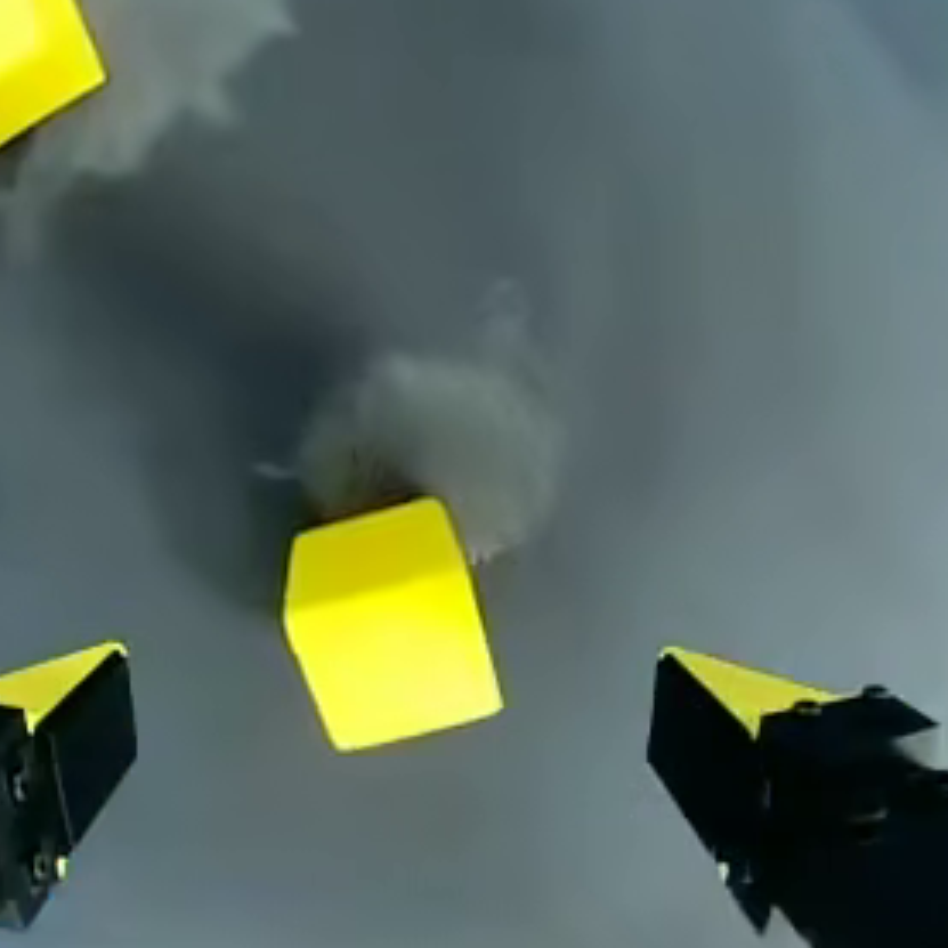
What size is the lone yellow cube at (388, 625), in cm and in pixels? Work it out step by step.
Physical span ≈ 3.0 cm
Edge pixels: (291, 650), (477, 603)
Span in pixels = √((477 − 291)² + (650 − 603)²) = 192 px
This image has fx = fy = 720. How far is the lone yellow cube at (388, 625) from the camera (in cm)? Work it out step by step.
Depth = focal length × physical span ÷ span in pixels = 720 × 3.0 ÷ 192 = 11.2 cm
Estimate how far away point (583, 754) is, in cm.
15.4
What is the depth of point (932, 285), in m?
0.133
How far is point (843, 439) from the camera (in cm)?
14.0
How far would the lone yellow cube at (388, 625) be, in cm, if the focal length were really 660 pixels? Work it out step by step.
Depth = focal length × physical span ÷ span in pixels = 660 × 3.0 ÷ 192 = 10.3 cm
